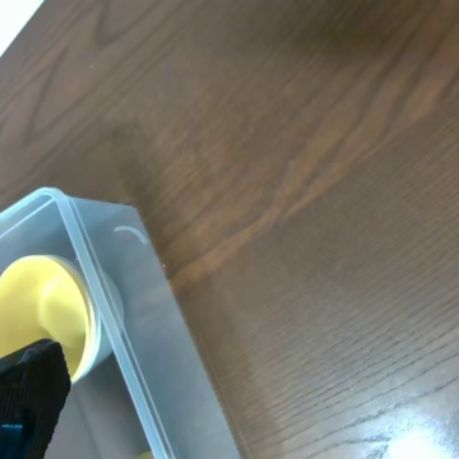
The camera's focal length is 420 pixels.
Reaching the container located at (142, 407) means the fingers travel 78 mm left, 151 mm down and 127 mm forward.
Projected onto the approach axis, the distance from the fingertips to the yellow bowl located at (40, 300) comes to 232 mm.
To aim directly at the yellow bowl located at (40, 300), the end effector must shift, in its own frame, down.
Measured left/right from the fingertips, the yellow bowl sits 196 mm left.
